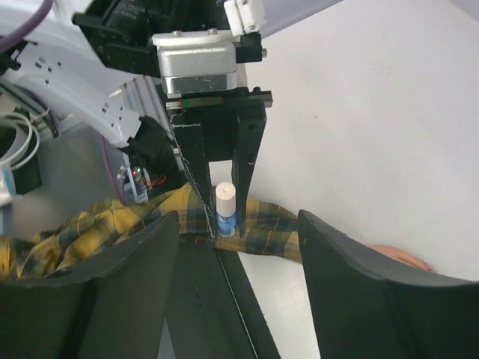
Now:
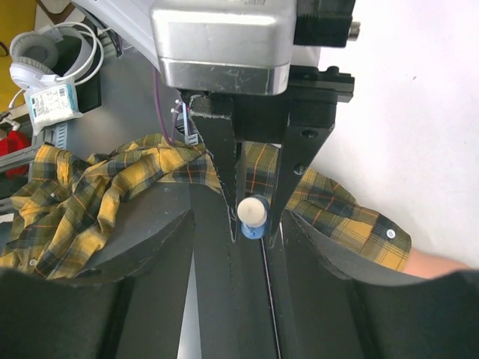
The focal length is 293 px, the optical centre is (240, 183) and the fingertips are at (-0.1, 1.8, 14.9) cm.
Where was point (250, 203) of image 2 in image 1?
[224, 186]
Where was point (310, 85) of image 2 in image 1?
[245, 99]
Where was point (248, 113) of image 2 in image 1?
[208, 128]
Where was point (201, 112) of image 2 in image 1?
[180, 124]
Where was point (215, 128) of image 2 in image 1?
[189, 135]
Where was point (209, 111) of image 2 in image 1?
[185, 123]
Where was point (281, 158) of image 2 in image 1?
[236, 157]
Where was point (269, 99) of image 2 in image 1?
[222, 110]
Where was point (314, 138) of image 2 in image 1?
[256, 131]
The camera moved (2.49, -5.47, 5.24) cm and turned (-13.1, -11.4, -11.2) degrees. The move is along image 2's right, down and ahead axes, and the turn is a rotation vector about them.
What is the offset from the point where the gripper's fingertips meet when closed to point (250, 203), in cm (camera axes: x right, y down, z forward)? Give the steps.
Same point in image 1: (224, 186)
Lens distortion: small
With the camera's turn undone = (224, 186) rotated by (13.1, 11.4, 11.2) degrees = (289, 120)
Parallax in y = 120 - 203 = -83 px
Pixels from centre = 120 - 183 = -63 px
Depth = (focal length * move down - pixels from centre * move ahead) / parallax = (293 * (-5.47) - (-63) * 5.24) / (-83) = (-1602.71 - (-330.12)) / (-83) = -1272.59 / (-83) = 15.3 cm
Right of the camera = (x - centre x) * depth / focal length = (250 - 240) * 15.3 / 293 = 0.5 cm
Down from the camera = (y - centre y) * depth / focal length = (203 - 183) * 15.3 / 293 = 1.0 cm
Offset = (right, down, depth) - fingertips = (0.5, 1.0, 15.3) - (-0.1, 1.8, 14.9) = (0.6, -0.8, 0.4) cm
Between the fingers? maybe
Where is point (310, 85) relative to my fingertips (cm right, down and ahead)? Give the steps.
Same point in image 1: (245, 99)
Lens distortion: small
With the camera's turn undone = (245, 99) rotated by (13.1, 11.4, 11.2) degrees = (334, 25)
Parallax in y = 25 - 85 = -60 px
Pixels from centre = 25 - 183 = -158 px
Depth = (focal length * move down - pixels from centre * move ahead) / parallax = (293 * (-5.47) - (-158) * 5.24) / (-60) = (-1602.71 - (-827.92)) / (-60) = -774.79 / (-60) = 12.9 cm
Right of the camera = (x - centre x) * depth / focal length = (310 - 240) * 12.9 / 293 = 3.1 cm
Down from the camera = (y - centre y) * depth / focal length = (85 - 183) * 12.9 / 293 = -4.3 cm
Offset = (right, down, depth) - fingertips = (3.1, -4.3, 12.9) - (-0.1, 1.8, 14.9) = (3.2, -6.1, -2.0) cm
Between the fingers? no
